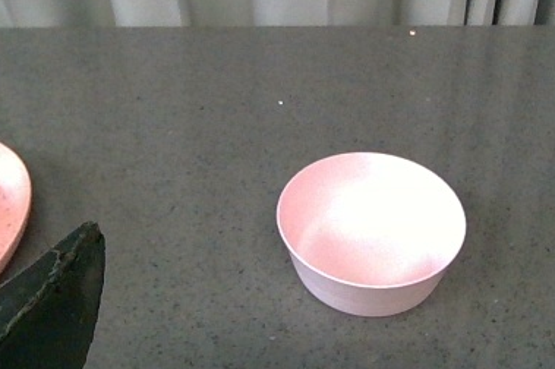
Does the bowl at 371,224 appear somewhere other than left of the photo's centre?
yes

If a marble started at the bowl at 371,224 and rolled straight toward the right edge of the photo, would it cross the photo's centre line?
no

